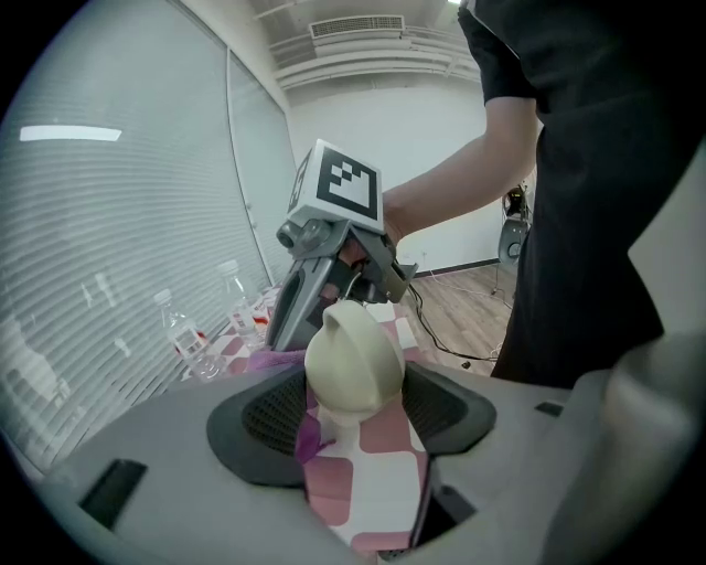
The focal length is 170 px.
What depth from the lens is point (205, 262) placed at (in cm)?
48.8

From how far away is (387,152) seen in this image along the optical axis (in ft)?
5.276

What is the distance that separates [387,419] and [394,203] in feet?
0.918

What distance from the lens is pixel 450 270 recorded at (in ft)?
7.276

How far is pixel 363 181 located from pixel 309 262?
8.1cm

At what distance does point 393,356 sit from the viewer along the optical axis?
0.074 meters

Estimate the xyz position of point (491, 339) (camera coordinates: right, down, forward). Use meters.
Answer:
(1.066, 0.447, 1.040)

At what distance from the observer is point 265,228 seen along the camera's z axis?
2.995ft

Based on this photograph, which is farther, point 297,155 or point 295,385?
point 297,155

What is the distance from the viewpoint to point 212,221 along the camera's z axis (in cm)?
52.8

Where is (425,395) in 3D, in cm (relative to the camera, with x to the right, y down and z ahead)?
(3.2, 5.2, 6.4)

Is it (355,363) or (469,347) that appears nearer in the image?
(355,363)

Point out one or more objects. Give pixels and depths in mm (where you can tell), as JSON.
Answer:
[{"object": "drink container", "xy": [351, 361], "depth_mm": 76}, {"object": "pink-checked table", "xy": [375, 498]}]

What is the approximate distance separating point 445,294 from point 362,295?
1.918 meters

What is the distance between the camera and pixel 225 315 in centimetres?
54.6

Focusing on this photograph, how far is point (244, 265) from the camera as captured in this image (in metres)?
0.703

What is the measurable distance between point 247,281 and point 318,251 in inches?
7.90

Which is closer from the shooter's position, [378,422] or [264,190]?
[378,422]
